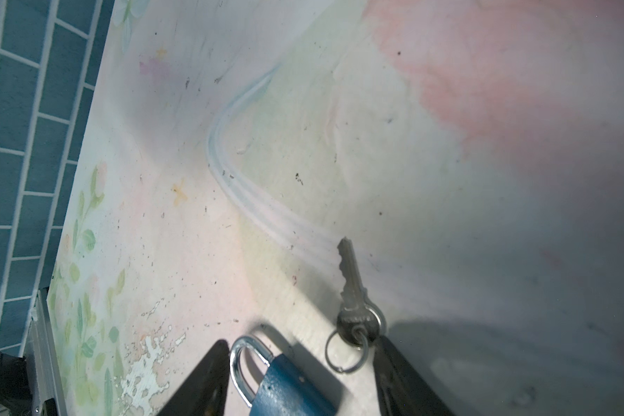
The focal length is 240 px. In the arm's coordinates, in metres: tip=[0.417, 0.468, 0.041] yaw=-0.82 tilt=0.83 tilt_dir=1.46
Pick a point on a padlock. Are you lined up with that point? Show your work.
Padlock: pixel (284, 392)
Where the gripper would land if lowered straight down: (323, 334)
Offset right in the picture ≈ -0.014 m
Offset up in the picture ≈ -0.024 m
Picture right, in the arm's axes = (cos(yaw), sin(yaw)) = (cos(-0.82), sin(-0.82)) = (0.682, -0.731)
Picture up, in the arm's axes = (-sin(yaw), cos(yaw)) = (0.731, 0.682)
Move = offset right × picture right + offset up × picture up = -0.014 × (0.682, -0.731) + (-0.024) × (0.731, 0.682) = (-0.027, -0.006) m
Target = tip + move = (0.417, 0.468) + (-0.027, -0.006) = (0.390, 0.462) m
Length of the move = √((-0.027)² + (-0.006)²) = 0.028 m
Lined up (within 0.02 m)? 0.028 ≥ 0.02, so no
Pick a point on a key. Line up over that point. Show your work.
Key: pixel (350, 283)
Where the gripper would land if lowered straight down: (323, 334)
Offset right in the picture ≈ 0.015 m
Offset up in the picture ≈ 0.022 m
Picture right, in the arm's axes = (cos(yaw), sin(yaw)) = (cos(-0.82), sin(-0.82)) = (0.682, -0.731)
Picture up, in the arm's axes = (-sin(yaw), cos(yaw)) = (0.731, 0.682)
Move = offset right × picture right + offset up × picture up = 0.015 × (0.682, -0.731) + 0.022 × (0.731, 0.682) = (0.026, 0.004) m
Target = tip + move = (0.417, 0.468) + (0.026, 0.004) = (0.443, 0.472) m
Length of the move = √(0.026² + 0.004²) = 0.026 m
Already lined up (within 0.02 m)? 0.026 ≥ 0.02, so no
